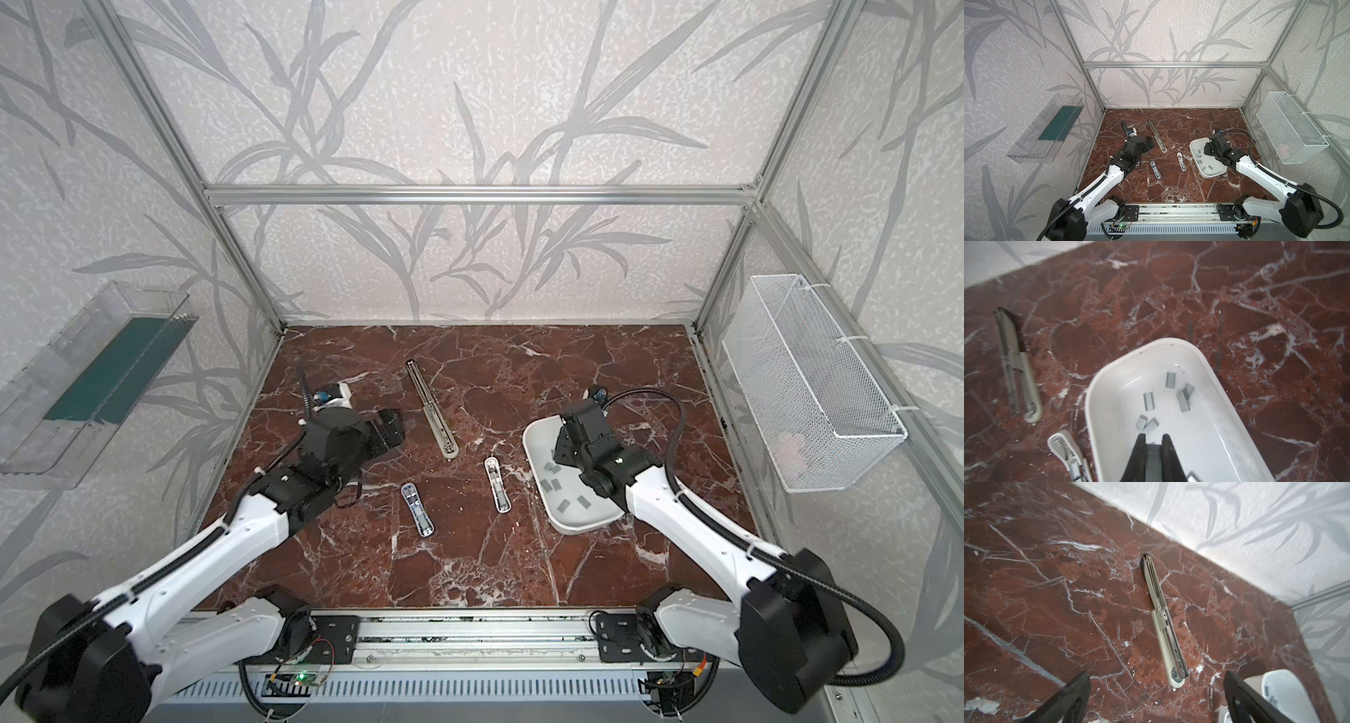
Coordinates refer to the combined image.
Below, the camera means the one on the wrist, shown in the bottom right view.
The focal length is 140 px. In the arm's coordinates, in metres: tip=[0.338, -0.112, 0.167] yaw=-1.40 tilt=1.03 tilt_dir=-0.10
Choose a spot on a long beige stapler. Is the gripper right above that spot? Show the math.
Long beige stapler: at (1164, 623)
Spot straight below the gripper: (1114, 681)
Error right in the image ≈ 0.084 m
Error up in the image ≈ 0.097 m
Image right, in the arm's axes = (cos(yaw), sin(yaw)) = (cos(-1.40), sin(-1.40)) = (0.170, -0.985)
Image up, in the arm's axes = (-sin(yaw), cos(yaw)) = (0.985, 0.170)
Move = error right · image right + error up · image up = 0.084 · (0.170, -0.985) + 0.097 · (0.985, 0.170) = (0.110, -0.066) m
Target = tip + move = (0.338, -0.112) + (0.110, -0.066) = (0.448, -0.178) m
Distance to move = √(0.110² + (-0.066)²) = 0.128 m
Lined up (within 0.02 m)? 0.128 ≥ 0.02, so no
